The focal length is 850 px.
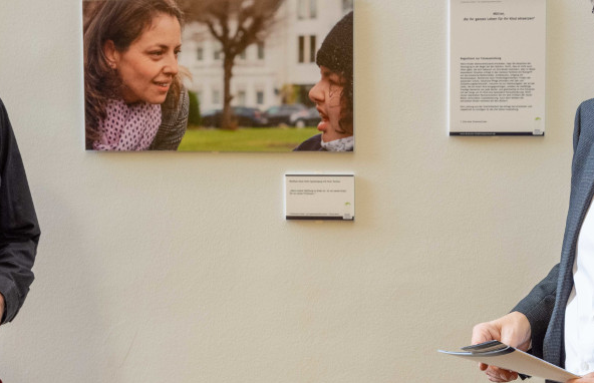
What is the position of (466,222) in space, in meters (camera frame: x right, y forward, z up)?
(0.42, 2.11, -0.08)

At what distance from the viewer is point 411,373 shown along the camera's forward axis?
2132mm

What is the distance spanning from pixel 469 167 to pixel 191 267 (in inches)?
29.6

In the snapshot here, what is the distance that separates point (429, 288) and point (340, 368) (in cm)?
31

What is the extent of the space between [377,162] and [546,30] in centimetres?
51

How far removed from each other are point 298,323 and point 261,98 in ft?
1.90

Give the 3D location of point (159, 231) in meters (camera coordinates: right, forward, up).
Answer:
(-0.36, 2.20, -0.10)

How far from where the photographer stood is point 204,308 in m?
2.19

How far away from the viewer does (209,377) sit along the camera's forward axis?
86.0 inches

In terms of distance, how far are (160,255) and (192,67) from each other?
1.60 ft

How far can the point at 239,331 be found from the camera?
218 centimetres

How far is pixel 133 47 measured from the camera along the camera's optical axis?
2183mm

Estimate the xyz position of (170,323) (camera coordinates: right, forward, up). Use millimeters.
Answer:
(-331, 2194, -345)

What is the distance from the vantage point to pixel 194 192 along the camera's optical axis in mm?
2191

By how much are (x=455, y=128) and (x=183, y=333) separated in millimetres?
868

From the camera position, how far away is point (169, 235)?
2.20 metres

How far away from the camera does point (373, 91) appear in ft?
6.99

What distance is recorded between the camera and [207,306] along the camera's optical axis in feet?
7.18
